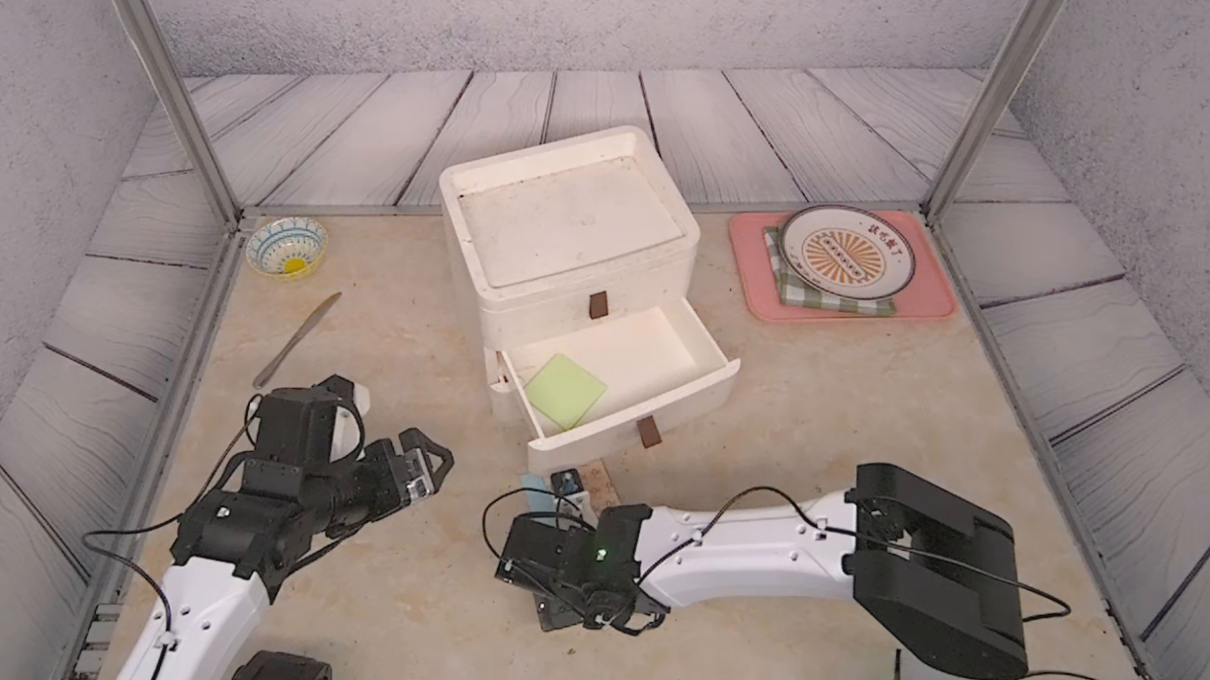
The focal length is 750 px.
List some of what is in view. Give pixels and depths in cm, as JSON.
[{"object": "orange patterned plate", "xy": [852, 252], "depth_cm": 116.0}, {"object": "green checkered cloth", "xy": [792, 291], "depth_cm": 110.4}, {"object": "pink tray", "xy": [928, 294], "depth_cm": 111.2}, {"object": "yellow blue patterned bowl", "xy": [284, 248], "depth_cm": 117.0}]
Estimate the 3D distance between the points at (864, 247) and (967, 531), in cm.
75.2
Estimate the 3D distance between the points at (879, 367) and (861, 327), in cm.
6.7
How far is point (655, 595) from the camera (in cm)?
57.6
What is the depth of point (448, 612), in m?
0.833
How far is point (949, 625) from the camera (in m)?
0.436
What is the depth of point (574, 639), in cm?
81.3
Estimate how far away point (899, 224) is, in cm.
119.4
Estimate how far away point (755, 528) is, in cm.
53.0
